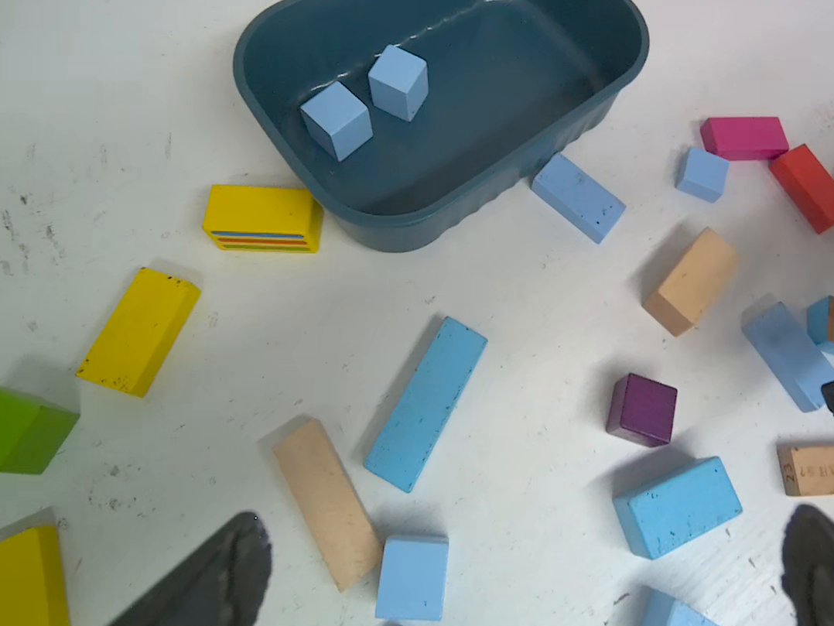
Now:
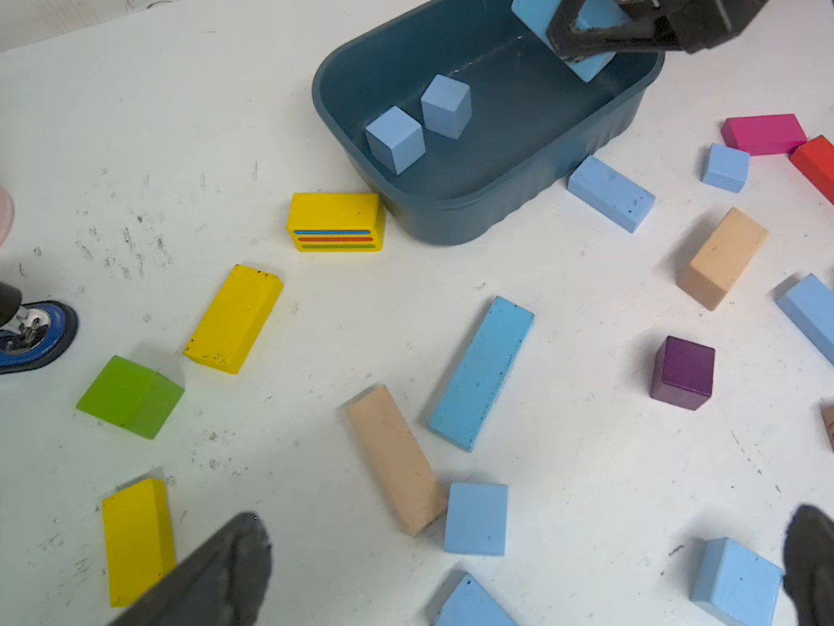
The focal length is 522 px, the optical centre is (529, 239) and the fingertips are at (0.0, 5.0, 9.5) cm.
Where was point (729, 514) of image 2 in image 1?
[678, 559]
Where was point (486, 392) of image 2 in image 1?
[430, 429]
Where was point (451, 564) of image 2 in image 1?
[383, 619]
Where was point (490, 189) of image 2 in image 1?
[445, 202]
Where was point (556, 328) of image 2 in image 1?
[510, 351]
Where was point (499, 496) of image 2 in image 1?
[438, 551]
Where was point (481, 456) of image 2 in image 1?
[422, 499]
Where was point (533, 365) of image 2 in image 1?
[483, 394]
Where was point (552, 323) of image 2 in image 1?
[505, 346]
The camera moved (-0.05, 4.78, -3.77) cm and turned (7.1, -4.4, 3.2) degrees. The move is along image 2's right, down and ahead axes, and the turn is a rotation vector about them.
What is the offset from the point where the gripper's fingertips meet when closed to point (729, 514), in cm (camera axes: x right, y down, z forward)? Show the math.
Same point in image 1: (678, 559)
Lens distortion: small
Without the rotation = (678, 559) rotated by (-7.1, 4.4, -3.2) degrees = (760, 656)
Disparity in y = 656 - 514 = 142 px
Pixels from centre = 656 - 239 = 417 px
Depth = (focal length * move down - pixels from centre * move ahead) / disparity = (522 * 4.78 - 417 * (-3.77)) / 142 = (2495.16 - (-1572.09)) / 142 = 4067.25 / 142 = 28.6 cm
Right of the camera ~ 11.0 cm
Down from the camera ~ 14.1 cm
From the fingertips = (right, down, depth) - fingertips = (11.0, 14.1, 28.6) - (0.0, 5.0, 9.5) = (11.0, 9.1, 19.1) cm
Between the fingers? no
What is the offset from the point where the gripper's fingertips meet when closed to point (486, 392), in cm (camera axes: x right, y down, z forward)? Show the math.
Same point in image 1: (430, 429)
Lens distortion: small
Without the rotation = (430, 429) rotated by (-7.1, 4.4, -3.2) degrees = (480, 508)
Disparity in y = 508 - 392 = 116 px
Pixels from centre = 508 - 239 = 269 px
Depth = (focal length * move down - pixels from centre * move ahead) / disparity = (522 * 4.78 - 269 * (-3.77)) / 116 = (2495.16 - (-1014.13)) / 116 = 3509.29 / 116 = 30.3 cm
Right of the camera ~ -2.5 cm
Down from the camera ~ 8.3 cm
From the fingertips = (right, down, depth) - fingertips = (-2.5, 8.3, 30.3) - (0.0, 5.0, 9.5) = (-2.5, 3.3, 20.8) cm
Between the fingers? no
